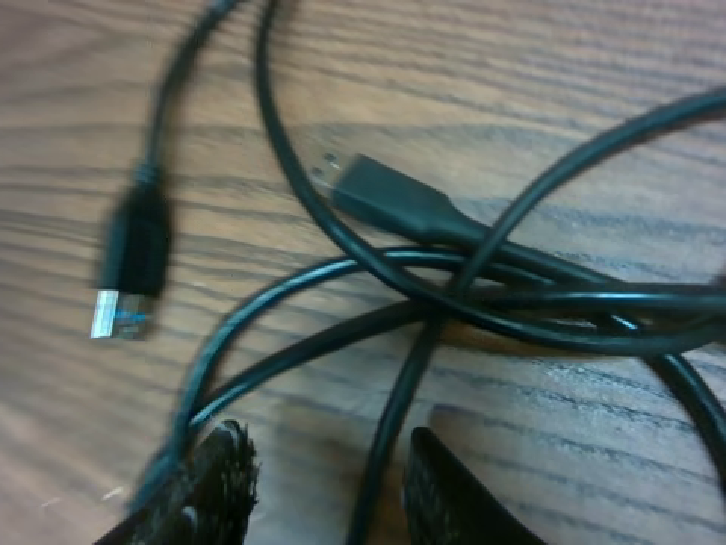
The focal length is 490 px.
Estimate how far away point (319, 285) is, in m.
0.127
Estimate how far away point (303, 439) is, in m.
0.120
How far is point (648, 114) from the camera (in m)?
0.115
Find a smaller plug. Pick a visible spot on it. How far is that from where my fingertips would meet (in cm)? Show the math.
Where the fingertips would meet: at (333, 450), depth: about 9.5 cm
Smaller plug: at (132, 273), depth: about 13.5 cm
Forward = object depth - fingertip depth = 13.5 - 9.5 = 4.0 cm
Right of the fingertips: about -5.5 cm
Down from the fingertips: about -3.4 cm
Distance = sqrt(forward^2 + right^2 + down^2) = sqrt(4.0^2 + (-5.5)^2 + (-3.4)^2) = 7.6 cm
